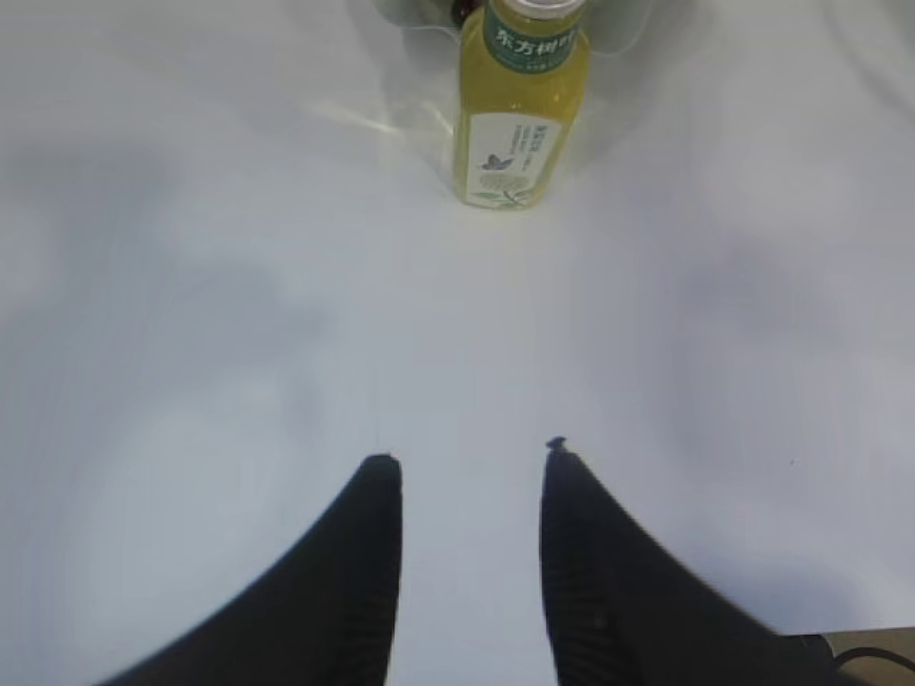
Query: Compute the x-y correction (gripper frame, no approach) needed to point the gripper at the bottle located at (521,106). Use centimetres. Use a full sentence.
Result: The in-plane displacement from the gripper axis to the bottle located at (521,106) amounts to 2.5 centimetres right and 4.8 centimetres up.
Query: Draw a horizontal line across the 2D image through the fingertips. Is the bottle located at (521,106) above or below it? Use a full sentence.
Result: In the 2D image, the bottle located at (521,106) is above the fingertips.
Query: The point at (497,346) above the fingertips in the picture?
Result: Yes.
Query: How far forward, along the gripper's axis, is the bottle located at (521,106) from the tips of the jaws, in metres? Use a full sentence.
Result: The bottle located at (521,106) lies ahead of the gripper tips, along the gripper axis, by 0.237 metres.
